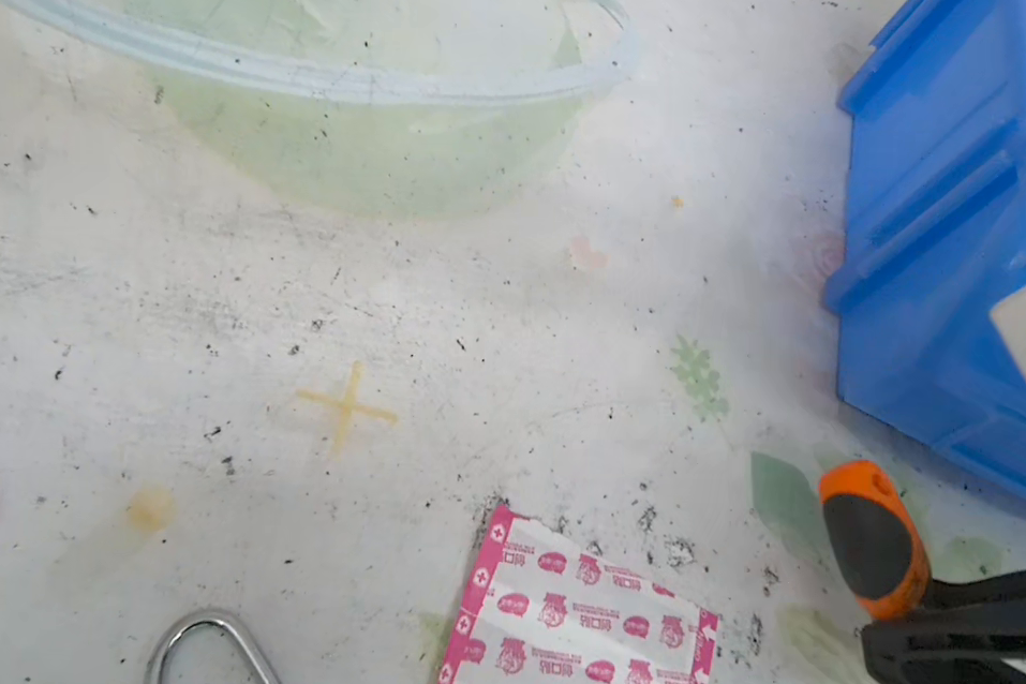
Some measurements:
Q: Seen from the reverse side of a transparent slide of this photo, which side of the faint printed planet at 387,64 is the screwdriver at 873,534 on: right or left?
A: left
Q: In a left-to-right mirrored copy of this picture, which half holds the screwdriver at 873,534: right or left?
A: left
